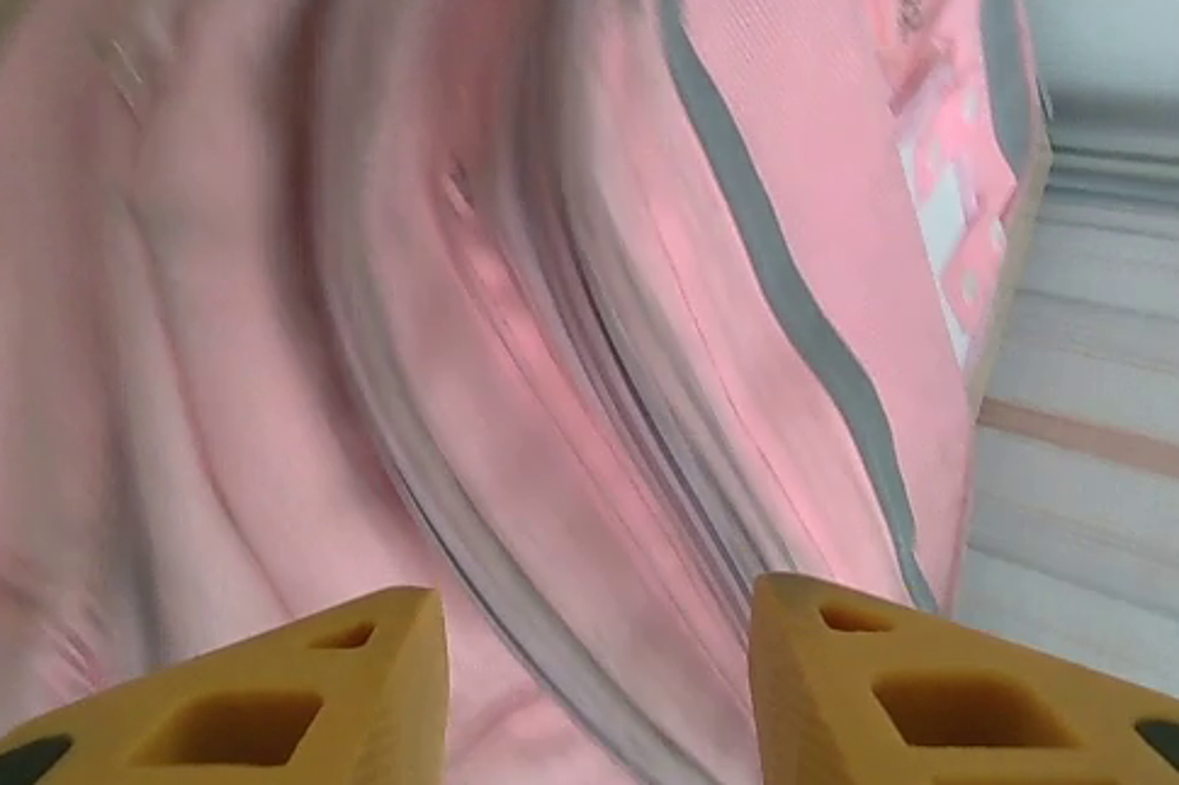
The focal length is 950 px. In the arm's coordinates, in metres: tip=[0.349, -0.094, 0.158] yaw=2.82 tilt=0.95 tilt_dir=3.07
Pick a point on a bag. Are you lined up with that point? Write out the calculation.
Bag: at (616, 256)
Spot straight below the gripper: (5, 349)
Error right in the image ≈ 0.058 m
Error up in the image ≈ 0.020 m
Image right, in the arm's axes = (cos(yaw), sin(yaw)) = (cos(2.82), sin(2.82)) = (-0.949, 0.316)
Image up, in the arm's axes = (-sin(yaw), cos(yaw)) = (-0.316, -0.949)
Move = error right * image right + error up * image up = 0.058 * (-0.949, 0.316) + 0.020 * (-0.316, -0.949) = (-0.061, -0.001) m
Goal = tip + move = (0.349, -0.094) + (-0.061, -0.001) = (0.288, -0.095) m
Length of the move = sqrt((-0.061)^2 + (-0.001)^2) = 0.061 m
Lined up (within 0.02 m)? 0.061 >= 0.02, so no
